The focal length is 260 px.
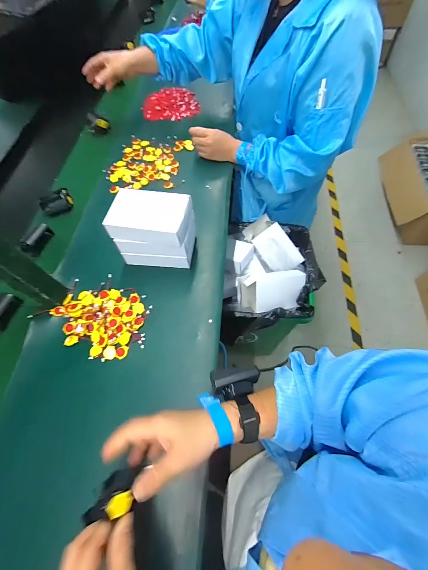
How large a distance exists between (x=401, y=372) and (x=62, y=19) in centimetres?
172.4

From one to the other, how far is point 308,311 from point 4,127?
1.361 metres

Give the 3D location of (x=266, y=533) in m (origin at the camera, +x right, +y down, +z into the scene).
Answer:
(0.060, 0.285, 0.294)

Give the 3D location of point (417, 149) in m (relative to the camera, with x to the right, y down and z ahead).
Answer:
(1.187, -0.787, 1.493)

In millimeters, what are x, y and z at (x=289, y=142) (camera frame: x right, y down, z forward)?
(175, -332, 597)

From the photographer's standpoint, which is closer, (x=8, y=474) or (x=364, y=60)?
(x=8, y=474)

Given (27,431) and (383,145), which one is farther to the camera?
(383,145)

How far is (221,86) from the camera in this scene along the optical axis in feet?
2.828

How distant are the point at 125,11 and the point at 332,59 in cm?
156.2

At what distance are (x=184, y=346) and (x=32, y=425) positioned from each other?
0.869ft

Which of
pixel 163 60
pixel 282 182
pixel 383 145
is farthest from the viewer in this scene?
pixel 383 145

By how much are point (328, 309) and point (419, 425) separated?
117.9cm

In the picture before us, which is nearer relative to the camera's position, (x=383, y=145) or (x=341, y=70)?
(x=341, y=70)

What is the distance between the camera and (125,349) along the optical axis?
46.2 centimetres

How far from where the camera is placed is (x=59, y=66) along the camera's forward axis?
1.159 meters

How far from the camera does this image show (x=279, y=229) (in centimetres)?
72.8

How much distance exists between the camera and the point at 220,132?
0.652 metres

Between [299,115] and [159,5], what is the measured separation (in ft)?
4.861

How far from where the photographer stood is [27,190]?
2.482ft

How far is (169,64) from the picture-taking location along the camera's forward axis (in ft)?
2.365

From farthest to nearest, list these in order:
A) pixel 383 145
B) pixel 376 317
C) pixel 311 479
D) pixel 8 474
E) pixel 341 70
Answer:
pixel 383 145 > pixel 376 317 > pixel 341 70 > pixel 8 474 > pixel 311 479

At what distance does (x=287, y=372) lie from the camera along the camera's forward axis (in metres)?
0.369

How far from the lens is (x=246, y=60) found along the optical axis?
62.2cm
